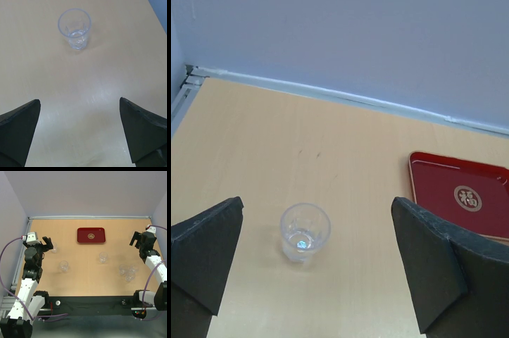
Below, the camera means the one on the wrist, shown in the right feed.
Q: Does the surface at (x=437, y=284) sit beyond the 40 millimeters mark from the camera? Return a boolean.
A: true
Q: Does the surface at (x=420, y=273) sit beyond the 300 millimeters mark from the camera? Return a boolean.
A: false
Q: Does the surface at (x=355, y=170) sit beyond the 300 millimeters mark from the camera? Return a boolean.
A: true
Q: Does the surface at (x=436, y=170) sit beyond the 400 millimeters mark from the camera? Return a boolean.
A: true
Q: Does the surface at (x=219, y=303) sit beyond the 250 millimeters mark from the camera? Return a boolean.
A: false
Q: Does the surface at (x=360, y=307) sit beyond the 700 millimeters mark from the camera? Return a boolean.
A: false
